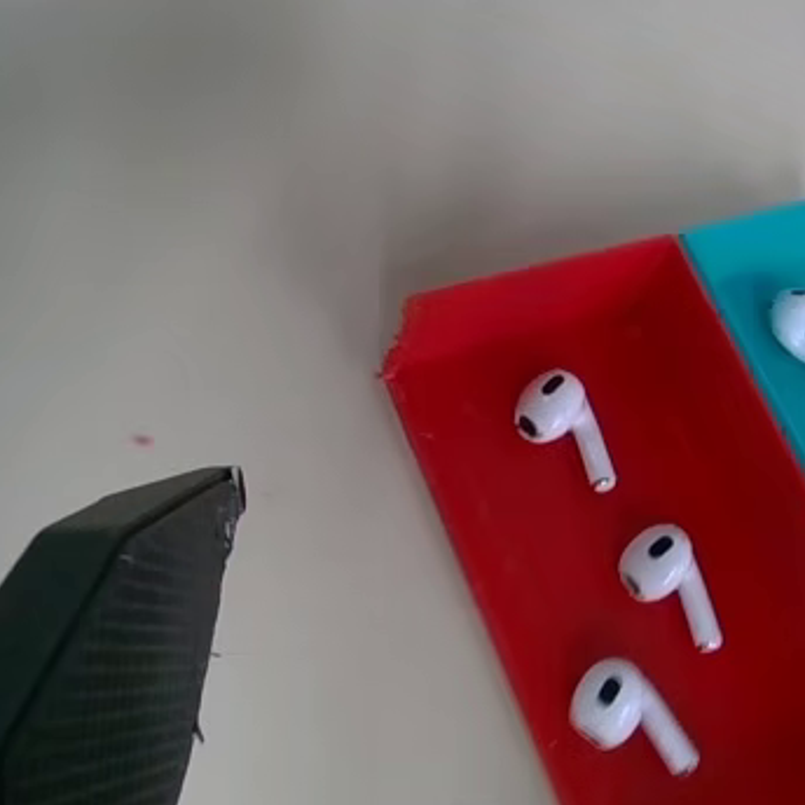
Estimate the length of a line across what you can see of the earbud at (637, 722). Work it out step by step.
True size ≈ 1.7 cm
Opposite edges: (612, 748), (662, 698)
Apparent size = √((662 - 612)² + (748 - 698)²) = 71 px
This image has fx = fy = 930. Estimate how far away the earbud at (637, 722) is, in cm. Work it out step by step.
Depth = focal length × true size / apparent size = 930 × 1.7 / 71 = 22.3 cm
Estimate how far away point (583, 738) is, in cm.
22.8
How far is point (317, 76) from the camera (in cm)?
29.2
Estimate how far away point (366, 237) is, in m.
0.276
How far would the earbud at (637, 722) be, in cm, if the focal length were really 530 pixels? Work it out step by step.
Depth = focal length × true size / apparent size = 530 × 1.7 / 71 = 12.7 cm
